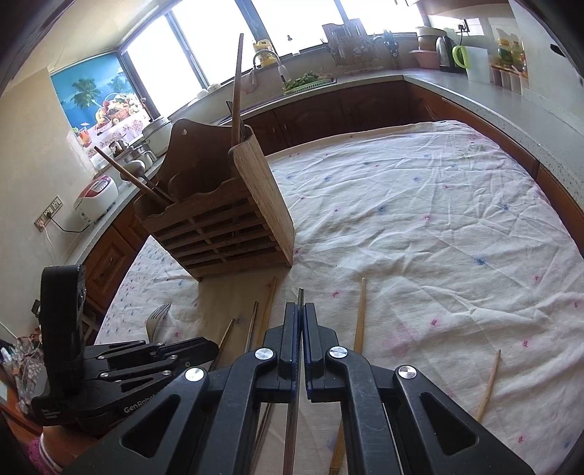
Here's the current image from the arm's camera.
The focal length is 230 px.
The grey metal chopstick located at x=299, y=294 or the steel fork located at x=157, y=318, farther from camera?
The steel fork.
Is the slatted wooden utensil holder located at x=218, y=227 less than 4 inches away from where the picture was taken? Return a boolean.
False
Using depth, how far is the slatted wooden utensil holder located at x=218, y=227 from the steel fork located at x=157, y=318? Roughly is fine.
About 6 inches.
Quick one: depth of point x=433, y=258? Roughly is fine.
About 7 inches.
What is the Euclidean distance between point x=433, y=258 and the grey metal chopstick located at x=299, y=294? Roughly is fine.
About 5 inches.
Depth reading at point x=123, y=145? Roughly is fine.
About 51 inches.
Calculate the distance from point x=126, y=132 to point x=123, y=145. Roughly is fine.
About 10 inches.
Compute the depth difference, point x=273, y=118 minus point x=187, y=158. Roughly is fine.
About 34 inches.
